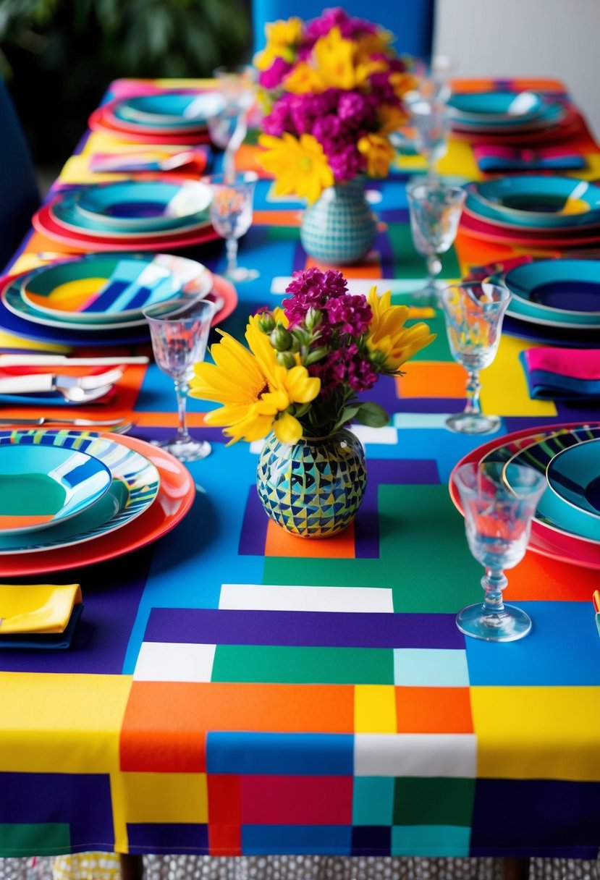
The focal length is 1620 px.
I need to know which of the blue patterned ceramic vase located at (313, 483) and the blue dinner plate located at (100, 287) is farther from the camera. the blue dinner plate
How far does the crystal wine glass located at (496, 540) lie from the point of view of this shot? A rough figure will do. roughly 1.6 m
So how far away from us is the red charger plate located at (116, 243) in this picture? A rough figure will do. roughly 2.5 m
What's the camera's distance to the spot at pixel (561, 412)? A rough figure will do. roughly 2.0 m
Report the depth value at the spot at pixel (504, 547). A rough figure will do. roughly 1.6 m
How far away does the spot at pixel (282, 387) sit from the point where this was shot? A rough figure will do. roughly 1.7 m
How far away does the spot at pixel (241, 509) sit from the point where this was shot? A rough figure will do. roughly 1.9 m
